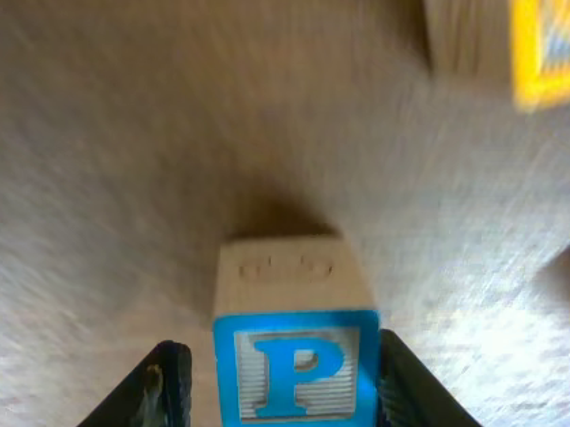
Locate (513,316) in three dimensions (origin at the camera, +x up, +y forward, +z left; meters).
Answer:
(-0.029, 0.127, -0.064)

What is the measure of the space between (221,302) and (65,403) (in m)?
0.075

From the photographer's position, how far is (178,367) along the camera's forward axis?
0.294 ft

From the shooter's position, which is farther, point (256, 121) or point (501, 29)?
point (256, 121)

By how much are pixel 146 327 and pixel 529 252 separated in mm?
105

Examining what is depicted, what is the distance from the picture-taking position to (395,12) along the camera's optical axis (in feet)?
0.316

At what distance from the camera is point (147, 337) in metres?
0.122

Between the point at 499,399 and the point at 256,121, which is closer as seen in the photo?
the point at 256,121

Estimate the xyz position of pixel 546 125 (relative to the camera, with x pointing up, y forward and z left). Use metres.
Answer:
(0.021, 0.108, -0.063)

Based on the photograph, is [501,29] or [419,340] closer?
[501,29]

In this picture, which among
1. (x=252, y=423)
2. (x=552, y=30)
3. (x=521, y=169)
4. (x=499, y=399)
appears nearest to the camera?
(x=552, y=30)

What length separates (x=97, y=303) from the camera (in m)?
0.117

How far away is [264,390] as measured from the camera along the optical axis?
3.45 inches

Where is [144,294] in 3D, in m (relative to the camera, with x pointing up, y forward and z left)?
(-0.022, 0.117, 0.038)

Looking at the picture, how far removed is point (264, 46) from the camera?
9.7 cm

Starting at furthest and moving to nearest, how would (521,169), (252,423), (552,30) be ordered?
(521,169) > (252,423) > (552,30)

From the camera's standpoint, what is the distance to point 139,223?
0.110 meters

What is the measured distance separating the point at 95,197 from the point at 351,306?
67 mm

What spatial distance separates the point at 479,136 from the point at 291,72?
48 mm

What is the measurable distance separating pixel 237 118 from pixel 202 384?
77 millimetres

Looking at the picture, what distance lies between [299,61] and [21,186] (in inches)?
2.88

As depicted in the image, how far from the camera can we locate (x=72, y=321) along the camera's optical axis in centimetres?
11.8

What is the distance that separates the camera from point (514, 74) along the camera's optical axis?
0.069 m
